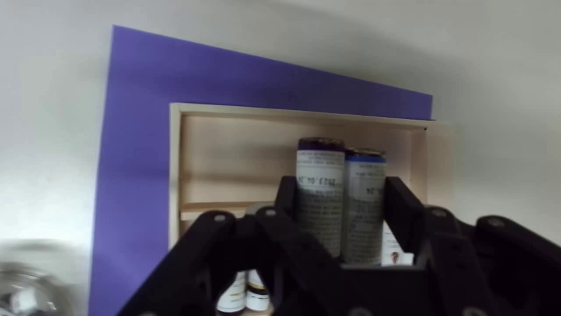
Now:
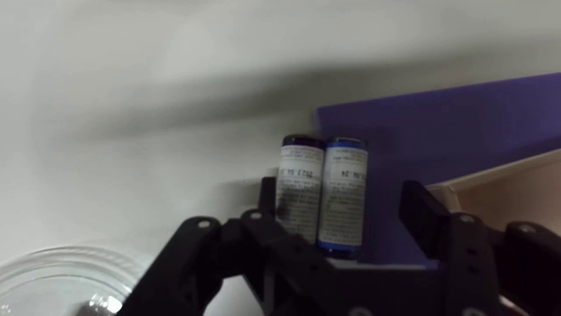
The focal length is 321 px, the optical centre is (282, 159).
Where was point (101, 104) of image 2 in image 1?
out of view
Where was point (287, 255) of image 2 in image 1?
on the gripper
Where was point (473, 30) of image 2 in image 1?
[260, 14]
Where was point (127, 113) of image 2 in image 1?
out of view
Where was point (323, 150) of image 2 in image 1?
moved
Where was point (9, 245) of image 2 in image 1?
out of view
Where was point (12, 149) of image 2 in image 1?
out of view
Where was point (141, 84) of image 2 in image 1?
out of view
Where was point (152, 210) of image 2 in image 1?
out of view
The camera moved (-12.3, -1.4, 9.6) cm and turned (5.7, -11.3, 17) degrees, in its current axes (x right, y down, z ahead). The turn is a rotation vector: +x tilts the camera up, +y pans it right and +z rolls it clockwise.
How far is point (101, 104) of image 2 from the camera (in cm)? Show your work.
Same point in image 1: out of view, so can't triangulate
Depth ≈ 18.2 cm
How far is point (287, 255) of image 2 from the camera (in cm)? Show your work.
Same point in image 1: it moves with the camera, so can't triangulate
Depth ≈ 9.2 cm
